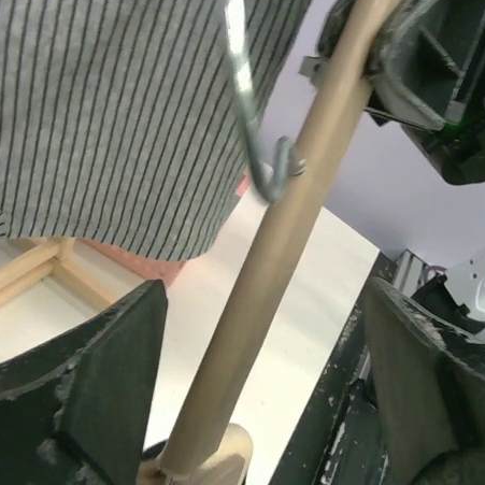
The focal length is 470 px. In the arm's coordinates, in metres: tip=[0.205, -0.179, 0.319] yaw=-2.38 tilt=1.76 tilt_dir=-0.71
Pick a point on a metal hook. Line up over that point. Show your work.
Metal hook: pixel (287, 162)
Going straight down, the gripper lands at: (264, 286)
Gap right in the image: about -0.011 m (as if seen from straight overhead; perspective puts the point's pixel right of the landing spot)
Gap up in the image: about 0.010 m
Image right, in the arm's axes = (cos(yaw), sin(yaw)) = (cos(-2.38), sin(-2.38)) = (-0.724, -0.690)
Image up, in the arm's axes = (-sin(yaw), cos(yaw)) = (0.690, -0.724)
Move = gap right * image right + gap up * image up = -0.011 * (-0.724, -0.690) + 0.010 * (0.690, -0.724) = (0.015, 0.000) m
Target = tip + move = (0.205, -0.179) + (0.015, 0.000) = (0.220, -0.179) m
Length of the move = sqrt(0.015^2 + 0.000^2) = 0.015 m
Lined up to begin with (within 0.02 m)? 0.015 < 0.02, so yes
